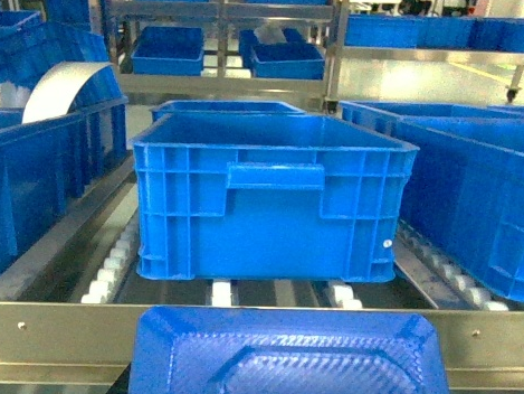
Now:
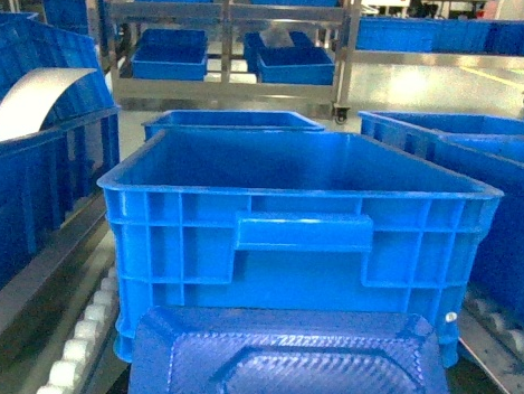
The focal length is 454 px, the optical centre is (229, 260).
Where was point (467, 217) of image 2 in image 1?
[394, 166]
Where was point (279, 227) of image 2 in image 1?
[258, 172]
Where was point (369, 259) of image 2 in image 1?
[323, 196]
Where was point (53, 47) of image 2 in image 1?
[72, 44]
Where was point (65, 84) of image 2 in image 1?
[87, 75]
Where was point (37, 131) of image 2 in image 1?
[65, 113]
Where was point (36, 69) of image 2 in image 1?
[61, 63]
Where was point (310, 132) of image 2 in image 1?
[290, 115]
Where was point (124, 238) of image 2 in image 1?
[146, 183]
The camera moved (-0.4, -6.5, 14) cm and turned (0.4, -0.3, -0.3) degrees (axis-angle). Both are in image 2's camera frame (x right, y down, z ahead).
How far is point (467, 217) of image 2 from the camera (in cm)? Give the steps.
Match in image 1: (394, 166)
Lens distortion: small
With the camera's turn undone = (394, 166) rotated by (-0.4, 0.3, 0.3) degrees = (397, 170)
Disparity in x = 397 - 467 = -70 px
Pixels from centre = 397 - 229 = 168 px
Depth = (focal length * move right - pixels from centre * move ahead) / disparity = (454 * (-0.4) - 168 * 14) / (-70) = (-181.6 - 2352) / (-70) = -2533.6 / (-70) = 36.2 cm
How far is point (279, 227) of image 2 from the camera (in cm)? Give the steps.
Match in image 1: (258, 172)
Lens distortion: small
With the camera's turn undone = (258, 172) rotated by (-0.4, 0.3, 0.3) degrees = (261, 175)
Disparity in y = 175 - 227 = -52 px
Pixels from centre = 175 - 260 = -85 px
Depth = (focal length * move down - pixels from centre * move ahead) / disparity = (454 * (-6.5) - (-85) * 14) / (-52) = (-2951 - (-1190)) / (-52) = -1761 / (-52) = 33.9 cm
